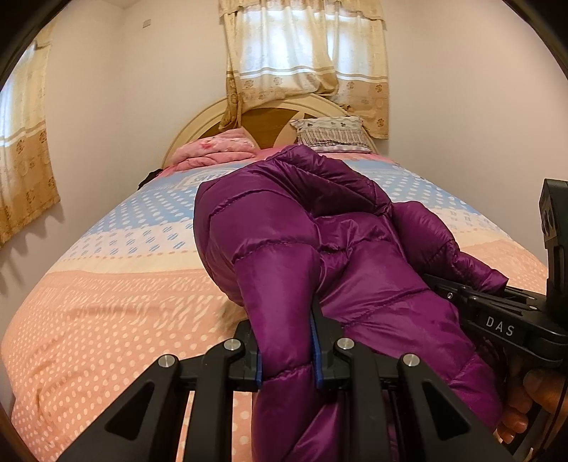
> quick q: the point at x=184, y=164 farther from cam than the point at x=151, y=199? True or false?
true
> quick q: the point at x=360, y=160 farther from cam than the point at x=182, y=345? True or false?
true
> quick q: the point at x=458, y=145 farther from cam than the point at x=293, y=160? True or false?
true
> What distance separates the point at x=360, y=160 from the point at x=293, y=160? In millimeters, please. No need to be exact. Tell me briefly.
Approximately 1183 mm.
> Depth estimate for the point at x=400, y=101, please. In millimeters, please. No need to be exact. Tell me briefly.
I'd estimate 1483 mm.
